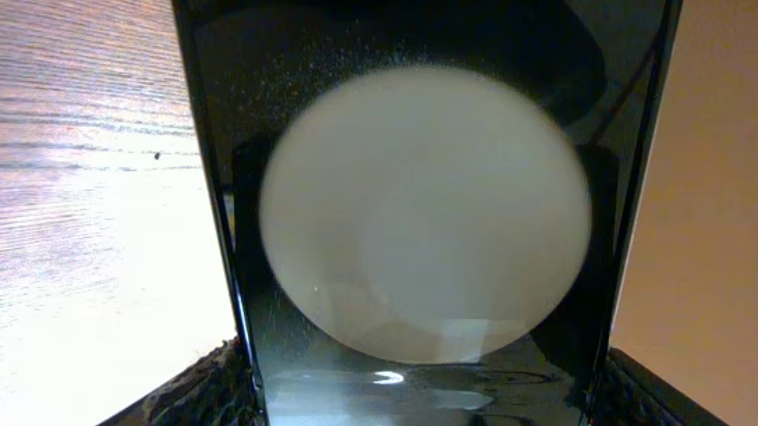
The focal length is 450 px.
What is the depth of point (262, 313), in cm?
8.6
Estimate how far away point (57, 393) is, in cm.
25.6
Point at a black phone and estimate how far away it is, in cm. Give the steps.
Pixel: (424, 224)
Edge pixels: (215, 210), (634, 210)
Apparent size = 634 - 215 = 419 px
Actual size ≈ 7.3 cm
Distance from the camera = focal length * actual size / apparent size = 450 * 7.3 / 419 = 7.8 cm
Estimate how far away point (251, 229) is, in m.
0.080
